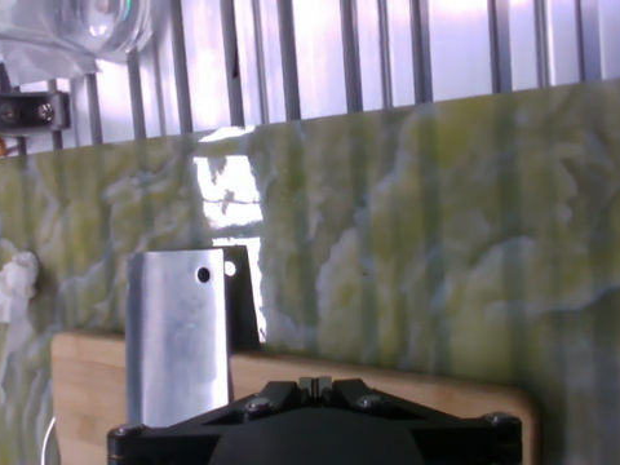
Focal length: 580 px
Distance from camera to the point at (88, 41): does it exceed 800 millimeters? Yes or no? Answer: no
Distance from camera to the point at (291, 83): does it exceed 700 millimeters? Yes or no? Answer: no
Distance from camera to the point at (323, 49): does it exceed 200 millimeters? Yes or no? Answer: yes
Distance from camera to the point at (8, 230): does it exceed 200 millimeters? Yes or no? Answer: yes
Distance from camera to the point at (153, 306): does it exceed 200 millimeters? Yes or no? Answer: yes
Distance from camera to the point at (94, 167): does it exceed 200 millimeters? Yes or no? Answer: yes
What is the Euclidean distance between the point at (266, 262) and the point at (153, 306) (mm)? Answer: 85 millimeters
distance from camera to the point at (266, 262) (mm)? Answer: 362 millimeters
